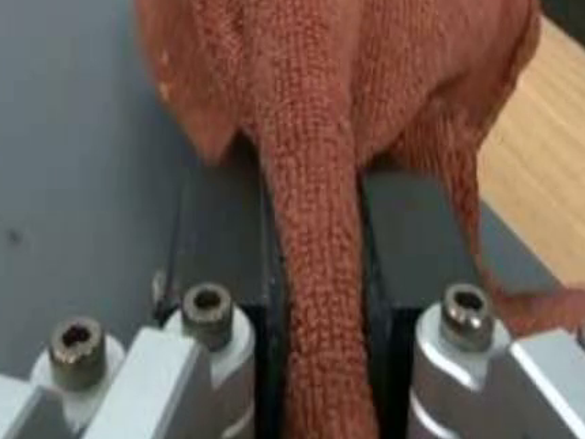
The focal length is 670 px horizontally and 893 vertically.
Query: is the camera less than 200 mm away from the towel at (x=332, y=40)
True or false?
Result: true
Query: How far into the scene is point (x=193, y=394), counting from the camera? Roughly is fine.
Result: 78 mm
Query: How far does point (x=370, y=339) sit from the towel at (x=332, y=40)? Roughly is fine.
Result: 41 mm
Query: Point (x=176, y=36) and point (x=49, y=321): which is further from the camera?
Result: point (x=49, y=321)
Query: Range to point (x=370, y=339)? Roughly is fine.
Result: 101 mm
